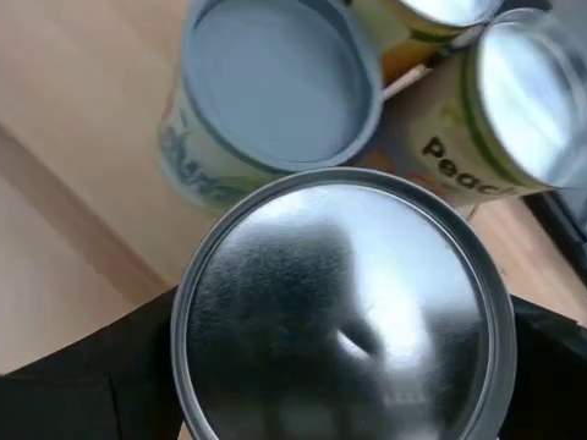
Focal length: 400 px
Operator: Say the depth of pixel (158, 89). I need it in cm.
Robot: about 18.9 cm
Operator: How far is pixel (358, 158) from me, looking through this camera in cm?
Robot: about 19.4 cm
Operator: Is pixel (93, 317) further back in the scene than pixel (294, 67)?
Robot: yes
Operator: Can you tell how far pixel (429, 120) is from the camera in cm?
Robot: about 15.2 cm
